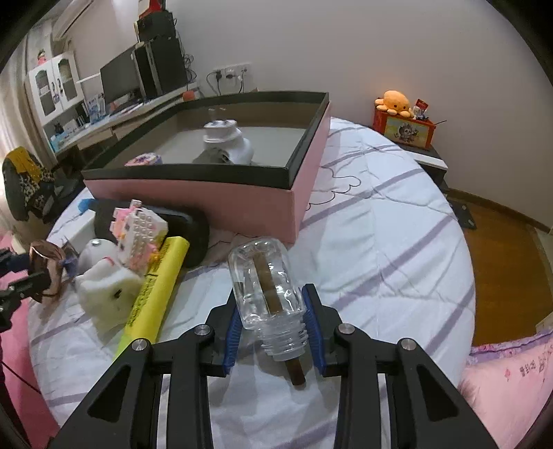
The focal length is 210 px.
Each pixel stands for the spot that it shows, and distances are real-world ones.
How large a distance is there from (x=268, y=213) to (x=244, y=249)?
1.44 inches

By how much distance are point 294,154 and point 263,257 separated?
0.063 metres

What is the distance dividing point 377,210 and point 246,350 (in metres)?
0.143

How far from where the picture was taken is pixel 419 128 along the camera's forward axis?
2.591ft

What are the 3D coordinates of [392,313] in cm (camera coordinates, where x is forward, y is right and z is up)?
(10.4, 7.0, -4.4)

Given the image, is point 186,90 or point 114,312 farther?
point 186,90

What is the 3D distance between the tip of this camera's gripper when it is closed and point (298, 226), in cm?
5.0

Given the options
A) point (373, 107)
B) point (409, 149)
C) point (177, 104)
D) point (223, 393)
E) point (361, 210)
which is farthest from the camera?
point (373, 107)

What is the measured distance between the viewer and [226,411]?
7.8 cm

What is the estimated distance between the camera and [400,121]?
808mm

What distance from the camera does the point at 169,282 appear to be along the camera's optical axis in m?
0.117

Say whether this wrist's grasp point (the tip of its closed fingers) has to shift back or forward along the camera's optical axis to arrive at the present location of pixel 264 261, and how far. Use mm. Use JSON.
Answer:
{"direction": "back", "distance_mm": 25}

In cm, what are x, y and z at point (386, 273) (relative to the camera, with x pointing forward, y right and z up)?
(12.3, 7.4, -2.3)

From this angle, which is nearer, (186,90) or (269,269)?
(269,269)

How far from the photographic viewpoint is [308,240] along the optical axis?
14.8 centimetres

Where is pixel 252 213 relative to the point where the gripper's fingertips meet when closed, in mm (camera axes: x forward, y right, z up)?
(10, -14, 52)

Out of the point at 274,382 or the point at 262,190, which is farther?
the point at 262,190

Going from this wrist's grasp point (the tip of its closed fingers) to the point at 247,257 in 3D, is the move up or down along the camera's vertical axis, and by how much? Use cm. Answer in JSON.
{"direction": "up", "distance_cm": 2.6}

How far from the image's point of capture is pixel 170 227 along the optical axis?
143 millimetres

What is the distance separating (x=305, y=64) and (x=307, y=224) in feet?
3.937

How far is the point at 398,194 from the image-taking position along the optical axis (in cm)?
17.2

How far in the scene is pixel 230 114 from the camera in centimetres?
30.7

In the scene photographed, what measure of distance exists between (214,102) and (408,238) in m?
0.347

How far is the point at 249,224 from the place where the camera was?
14.8 cm

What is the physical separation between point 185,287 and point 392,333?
0.132 m

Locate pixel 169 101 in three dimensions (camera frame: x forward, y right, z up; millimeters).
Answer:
(896, -562, 746)

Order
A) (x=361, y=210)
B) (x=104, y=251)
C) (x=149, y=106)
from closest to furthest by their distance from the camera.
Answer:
(x=104, y=251), (x=361, y=210), (x=149, y=106)
